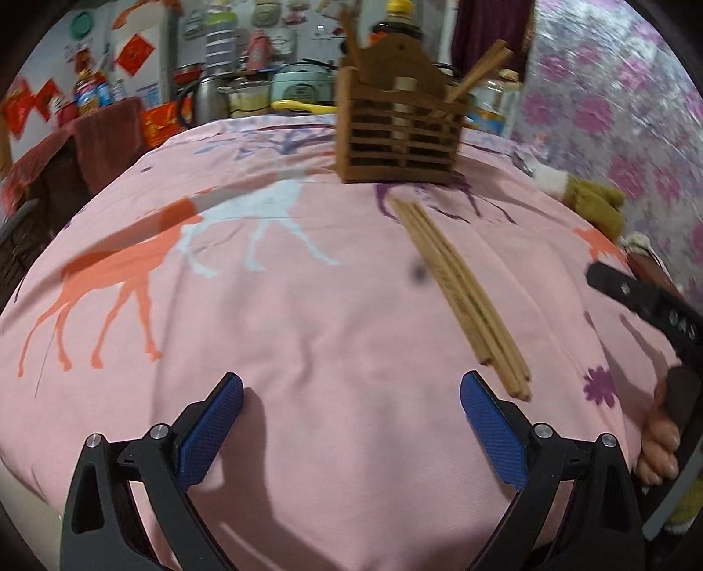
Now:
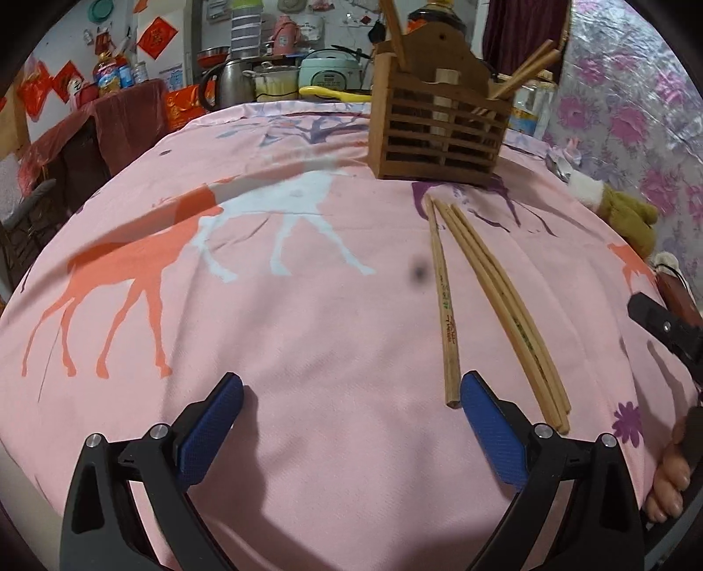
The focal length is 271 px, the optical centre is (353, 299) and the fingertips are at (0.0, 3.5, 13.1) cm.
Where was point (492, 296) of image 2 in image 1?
[449, 279]
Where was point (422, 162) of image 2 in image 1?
[383, 165]
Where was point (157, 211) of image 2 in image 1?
[142, 222]
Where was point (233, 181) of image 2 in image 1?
[211, 192]
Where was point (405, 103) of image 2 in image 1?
[366, 112]
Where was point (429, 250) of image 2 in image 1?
[390, 243]
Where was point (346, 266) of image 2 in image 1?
[314, 260]
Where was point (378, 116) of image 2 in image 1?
[342, 126]
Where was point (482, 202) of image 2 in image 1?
[442, 198]
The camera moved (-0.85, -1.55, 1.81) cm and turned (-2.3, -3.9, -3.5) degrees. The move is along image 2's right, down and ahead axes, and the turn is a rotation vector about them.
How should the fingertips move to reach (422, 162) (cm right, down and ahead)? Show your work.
In image 1: (383, 165)
Lens distortion: too large to triangulate
Depth: about 24.9 cm
Right of the camera: about 7.2 cm
Down from the camera: about -14.2 cm
Offset = (right, down, depth) - fingertips = (7.2, -14.2, 24.9) - (0.0, 3.5, 13.1) = (7.2, -17.7, 11.8) cm
Between the fingers? no
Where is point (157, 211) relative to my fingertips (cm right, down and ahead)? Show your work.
In image 1: (142, 222)
Lens distortion: too large to triangulate
Depth: about 18.1 cm
Right of the camera: about -17.1 cm
Down from the camera: about -7.6 cm
Offset = (right, down, depth) - fingertips = (-17.1, -7.6, 18.1) - (0.0, 3.5, 13.1) = (-17.1, -11.1, 5.0) cm
Between the fingers? no
